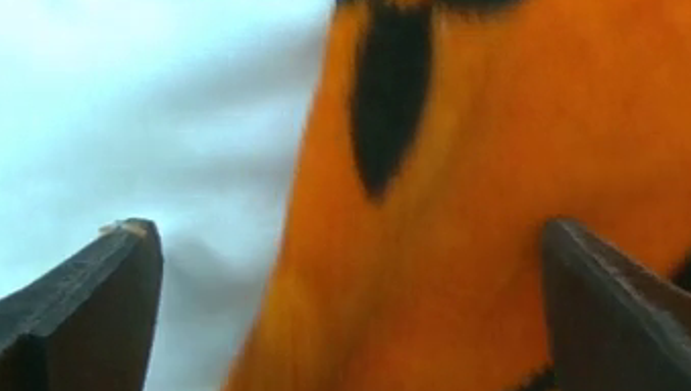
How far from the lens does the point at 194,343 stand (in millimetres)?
185

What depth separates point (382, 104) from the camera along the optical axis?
0.484 ft

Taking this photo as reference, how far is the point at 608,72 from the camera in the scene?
0.460 ft

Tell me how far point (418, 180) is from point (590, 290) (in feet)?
0.117

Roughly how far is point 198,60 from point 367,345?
62 millimetres

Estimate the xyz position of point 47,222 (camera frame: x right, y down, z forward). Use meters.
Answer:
(-0.060, 0.005, 0.179)

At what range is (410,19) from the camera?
144 millimetres

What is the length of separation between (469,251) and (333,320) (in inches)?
1.07

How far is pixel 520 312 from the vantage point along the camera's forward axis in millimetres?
156

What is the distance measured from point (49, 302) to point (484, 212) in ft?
0.241

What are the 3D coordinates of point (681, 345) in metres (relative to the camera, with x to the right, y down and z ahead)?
(0.035, 0.016, 0.093)

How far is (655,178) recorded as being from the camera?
0.144m

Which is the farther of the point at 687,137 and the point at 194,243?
the point at 194,243

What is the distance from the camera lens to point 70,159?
17.5 cm

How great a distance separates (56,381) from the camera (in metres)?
0.104

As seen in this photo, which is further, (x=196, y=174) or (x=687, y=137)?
(x=196, y=174)

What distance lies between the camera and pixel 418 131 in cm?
14.6

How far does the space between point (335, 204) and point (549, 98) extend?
0.131 ft

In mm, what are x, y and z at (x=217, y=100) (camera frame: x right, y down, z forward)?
(-25, -18, 169)

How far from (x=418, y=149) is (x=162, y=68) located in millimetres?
53
